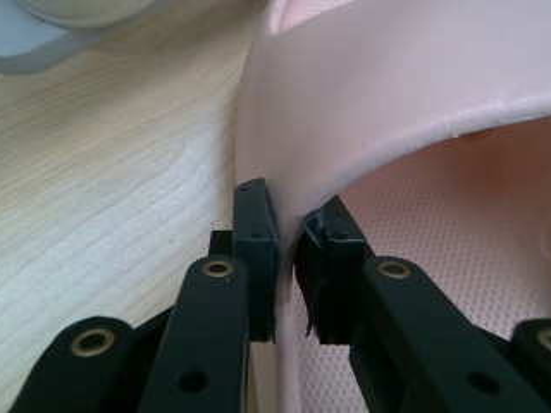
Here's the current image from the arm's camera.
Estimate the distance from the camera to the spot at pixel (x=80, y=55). About 16.3 centimeters.
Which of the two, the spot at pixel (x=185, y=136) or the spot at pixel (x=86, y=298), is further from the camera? The spot at pixel (x=185, y=136).
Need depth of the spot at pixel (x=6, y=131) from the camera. About 14.4 centimeters.
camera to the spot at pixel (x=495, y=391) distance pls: About 5.0 centimeters.
